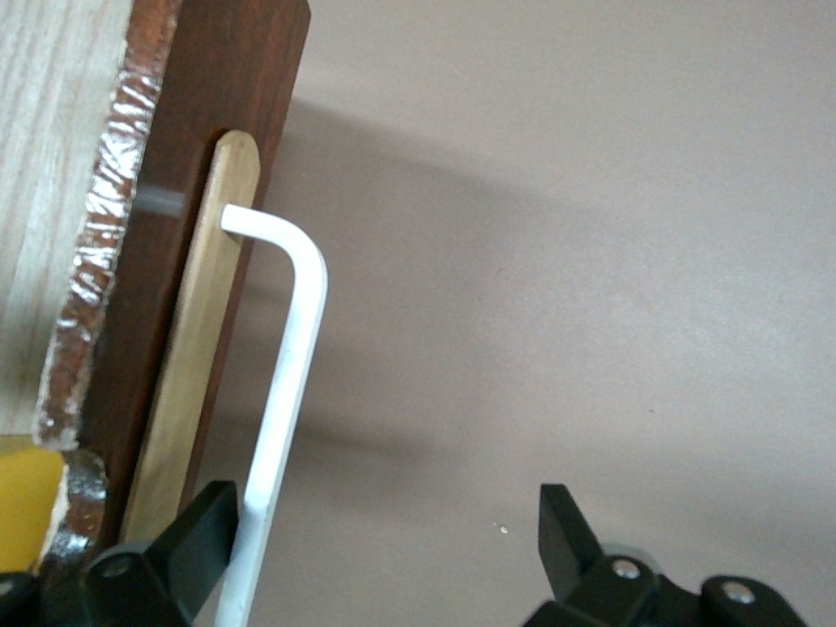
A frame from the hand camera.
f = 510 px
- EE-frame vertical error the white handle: 8.9 cm up.
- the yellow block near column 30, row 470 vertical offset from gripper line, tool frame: 2.0 cm up.
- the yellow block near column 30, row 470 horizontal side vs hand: Left.
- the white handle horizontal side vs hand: Left.
